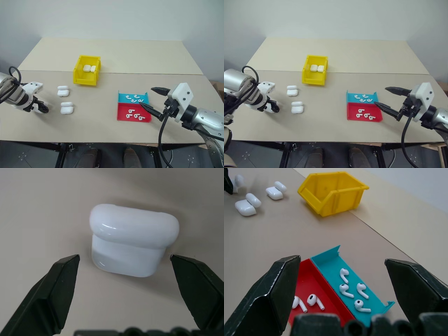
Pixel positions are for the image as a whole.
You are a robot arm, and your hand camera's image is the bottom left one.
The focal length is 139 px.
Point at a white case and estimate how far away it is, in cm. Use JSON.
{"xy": [133, 244], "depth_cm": 8.4}
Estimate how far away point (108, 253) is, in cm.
9.3
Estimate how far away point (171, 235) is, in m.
0.078
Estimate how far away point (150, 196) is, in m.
0.088
